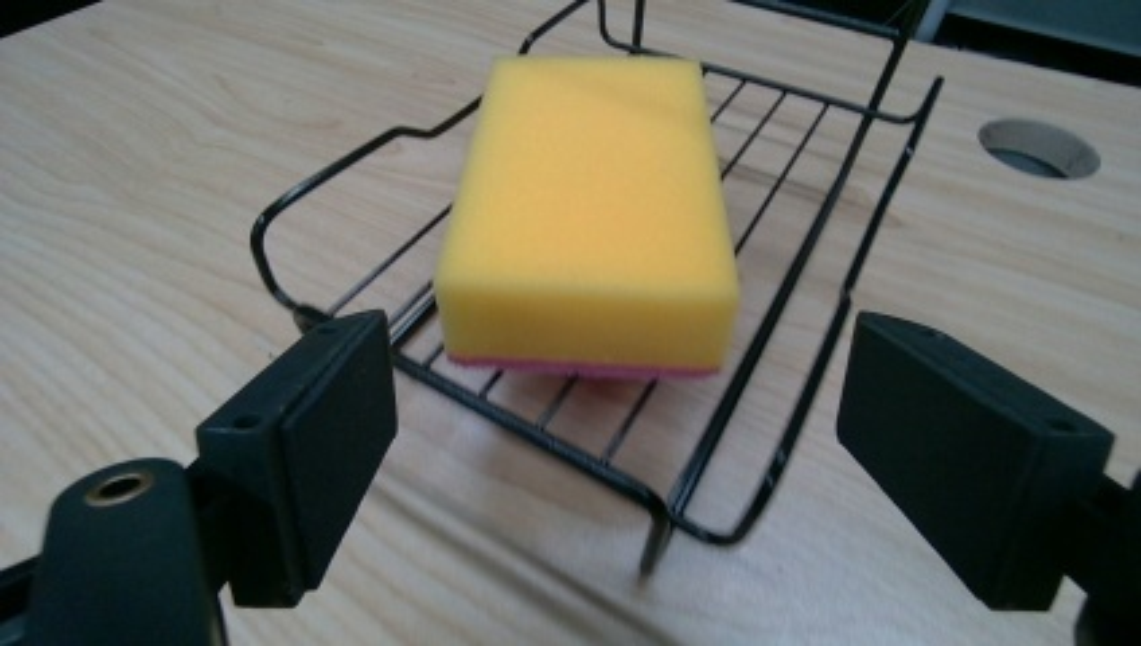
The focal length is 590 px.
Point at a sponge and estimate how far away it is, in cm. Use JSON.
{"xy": [587, 270], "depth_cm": 12.9}
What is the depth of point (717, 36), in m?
0.34
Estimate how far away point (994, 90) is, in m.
0.30
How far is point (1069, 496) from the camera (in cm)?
6.4
